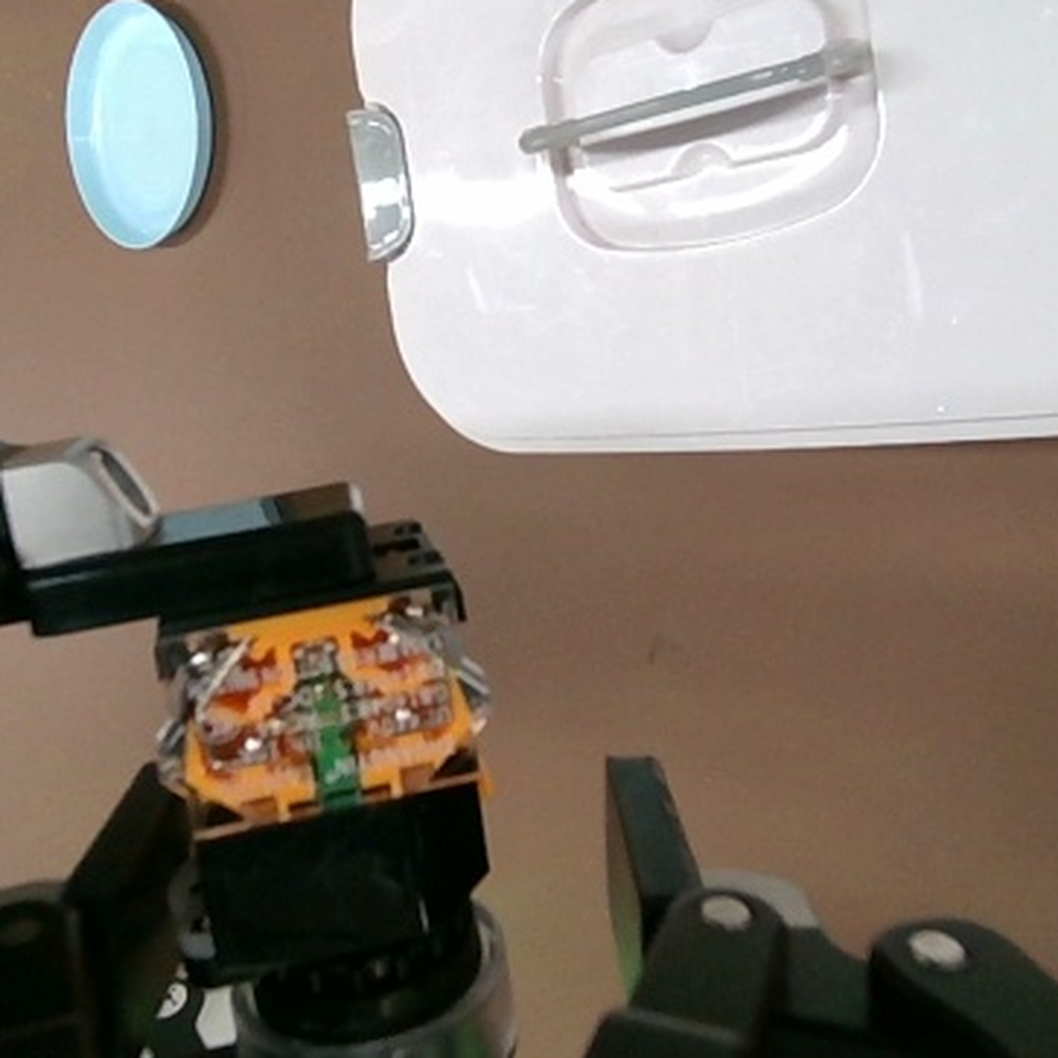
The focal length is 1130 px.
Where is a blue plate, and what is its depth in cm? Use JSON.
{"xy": [141, 129], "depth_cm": 86.1}
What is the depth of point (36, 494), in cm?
14.1
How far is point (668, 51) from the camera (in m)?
0.385
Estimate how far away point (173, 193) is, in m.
0.843
